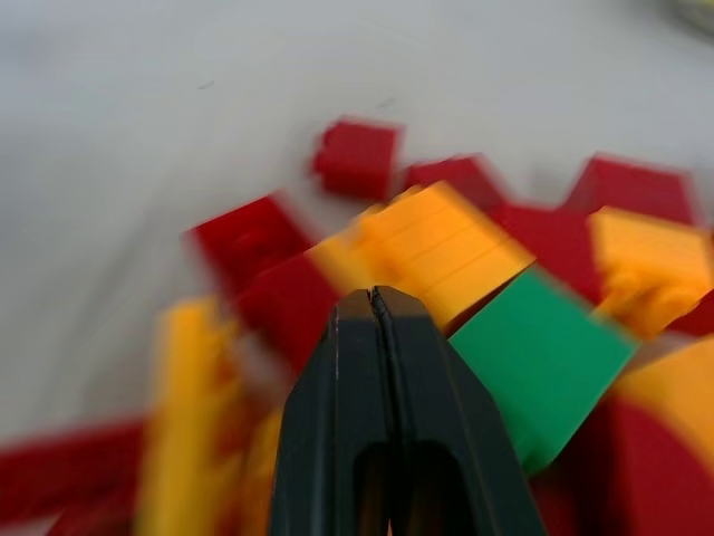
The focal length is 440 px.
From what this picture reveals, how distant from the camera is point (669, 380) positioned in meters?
0.101

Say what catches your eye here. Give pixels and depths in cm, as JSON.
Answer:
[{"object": "green block", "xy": [542, 355], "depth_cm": 9.7}]

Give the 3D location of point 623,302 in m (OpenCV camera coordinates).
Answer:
(0.078, 0.010, 0.125)

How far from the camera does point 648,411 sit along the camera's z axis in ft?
0.300

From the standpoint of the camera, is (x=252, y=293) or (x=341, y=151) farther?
(x=341, y=151)

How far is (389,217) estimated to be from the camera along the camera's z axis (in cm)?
12.7

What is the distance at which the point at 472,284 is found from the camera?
113 millimetres

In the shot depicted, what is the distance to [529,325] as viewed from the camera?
0.101 meters

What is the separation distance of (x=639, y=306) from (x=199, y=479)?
0.123 metres

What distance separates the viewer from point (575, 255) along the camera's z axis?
12.4cm

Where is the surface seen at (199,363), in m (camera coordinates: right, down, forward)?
(-0.034, 0.021, 0.097)

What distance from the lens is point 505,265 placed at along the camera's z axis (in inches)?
4.59

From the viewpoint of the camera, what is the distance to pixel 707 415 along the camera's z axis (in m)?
0.095

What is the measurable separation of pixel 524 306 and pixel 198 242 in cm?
9.1

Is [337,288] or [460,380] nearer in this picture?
[460,380]

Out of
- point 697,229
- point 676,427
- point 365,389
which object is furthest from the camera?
point 697,229

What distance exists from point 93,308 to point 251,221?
57mm

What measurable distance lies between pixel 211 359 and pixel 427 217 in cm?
7.0
